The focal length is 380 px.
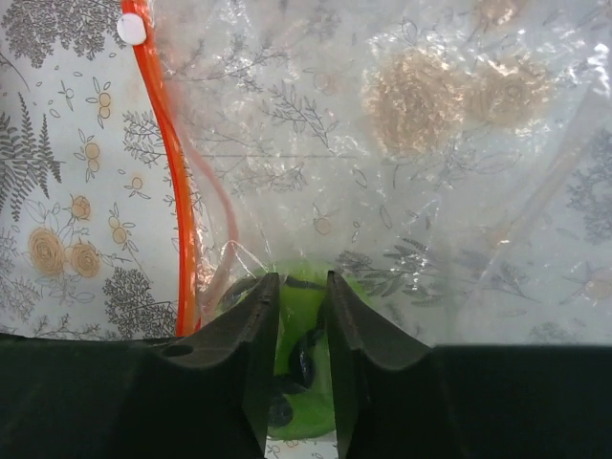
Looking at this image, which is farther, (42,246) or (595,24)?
(42,246)

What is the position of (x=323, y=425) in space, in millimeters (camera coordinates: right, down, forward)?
(7, 77, 150)

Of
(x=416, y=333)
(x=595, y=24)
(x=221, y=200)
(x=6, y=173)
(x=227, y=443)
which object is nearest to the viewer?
(x=227, y=443)

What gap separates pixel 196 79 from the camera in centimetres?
22.0

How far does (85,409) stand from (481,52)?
7.68 inches

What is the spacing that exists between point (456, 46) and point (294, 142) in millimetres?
91

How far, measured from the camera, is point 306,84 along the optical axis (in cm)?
19.9

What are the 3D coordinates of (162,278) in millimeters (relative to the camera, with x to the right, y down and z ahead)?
(-99, 31, 257)

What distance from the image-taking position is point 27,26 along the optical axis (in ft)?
0.841

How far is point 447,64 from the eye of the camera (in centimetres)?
17.4

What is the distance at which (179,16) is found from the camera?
21.6 centimetres

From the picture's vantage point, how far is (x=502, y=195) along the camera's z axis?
177mm

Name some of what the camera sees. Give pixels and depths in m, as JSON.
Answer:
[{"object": "bag", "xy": [382, 191], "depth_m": 0.196}, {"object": "ball", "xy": [304, 326], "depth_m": 0.152}]

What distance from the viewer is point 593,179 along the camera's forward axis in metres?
0.163

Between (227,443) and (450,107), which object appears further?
(450,107)

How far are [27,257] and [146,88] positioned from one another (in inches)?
7.16

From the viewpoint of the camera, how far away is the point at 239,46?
207mm
